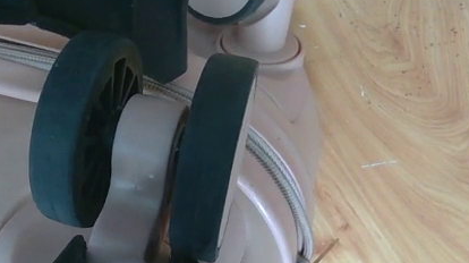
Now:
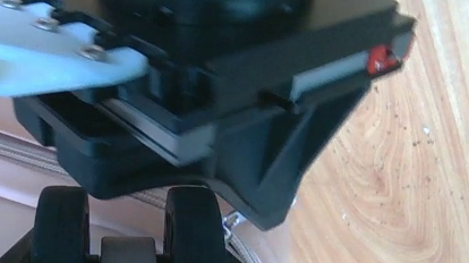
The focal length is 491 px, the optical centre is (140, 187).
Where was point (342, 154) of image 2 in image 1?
[350, 17]
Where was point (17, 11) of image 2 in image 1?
out of view
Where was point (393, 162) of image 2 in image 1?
[410, 17]
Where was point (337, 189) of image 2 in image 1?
[350, 62]
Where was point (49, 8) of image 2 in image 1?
out of view
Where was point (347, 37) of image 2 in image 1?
out of view
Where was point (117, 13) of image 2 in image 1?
out of view
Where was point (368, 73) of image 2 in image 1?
moved
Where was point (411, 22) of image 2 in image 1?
out of view
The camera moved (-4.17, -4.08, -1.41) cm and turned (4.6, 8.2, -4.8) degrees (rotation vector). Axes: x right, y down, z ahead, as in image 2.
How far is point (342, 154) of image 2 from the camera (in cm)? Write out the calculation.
In image 1: (350, 17)
Lens distortion: small
Corrected for the turn = (350, 17) rotated by (-4.6, -8.2, 4.8) degrees = (278, 81)
Disparity in y = 81 - 154 = -73 px
Pixels from centre = 81 - 187 = -106 px
Depth = (focal length · move down - pixels from centre · move ahead) / disparity = (491 · (-4.08) - (-106) · (-1.41)) / (-73) = (-2003.28 - 149.46) / (-73) = -2152.74 / (-73) = 29.5 cm
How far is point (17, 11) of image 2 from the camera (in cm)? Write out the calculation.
In image 1: out of view, so can't triangulate
Depth by eye ≈ 10.7 cm
